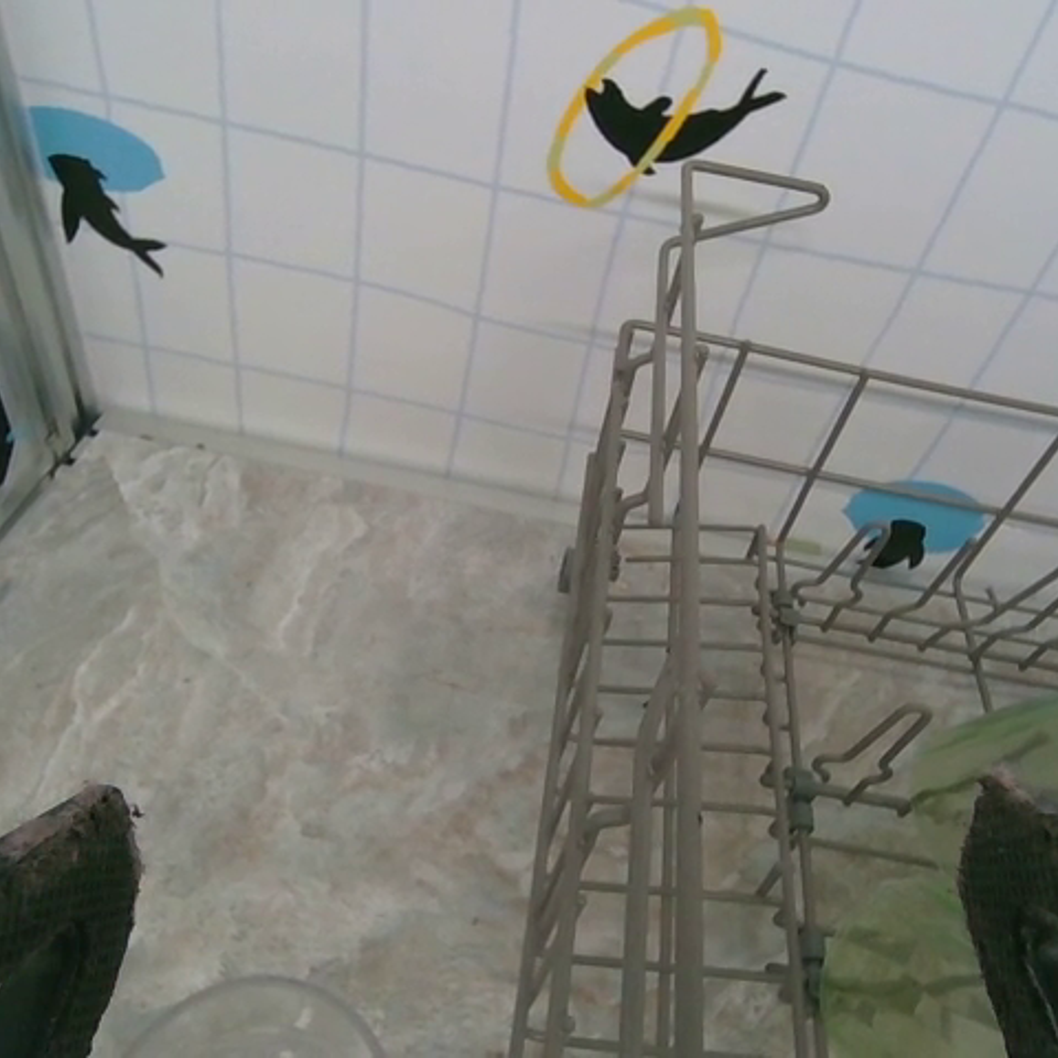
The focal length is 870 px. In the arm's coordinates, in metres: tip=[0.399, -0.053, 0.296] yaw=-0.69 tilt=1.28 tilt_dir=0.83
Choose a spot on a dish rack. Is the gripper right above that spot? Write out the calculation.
Dish rack: pixel (726, 704)
Going straight down, the gripper lands: below the image
Error right in the image: about 0.144 m
Error up in the image: about 0.224 m
Image right, in the arm's axes = (cos(yaw), sin(yaw)) = (cos(-0.69), sin(-0.69)) = (0.771, -0.637)
Image up, in the arm's axes = (-sin(yaw), cos(yaw)) = (0.637, 0.771)
Move = error right * image right + error up * image up = 0.144 * (0.771, -0.637) + 0.224 * (0.637, 0.771) = (0.254, 0.081) m
New position = tip + move = (0.399, -0.053) + (0.254, 0.081) = (0.653, 0.028) m
Length of the move = sqrt(0.254^2 + 0.081^2) = 0.267 m
Lined up (within 0.02 m)? 0.267 >= 0.02, so no
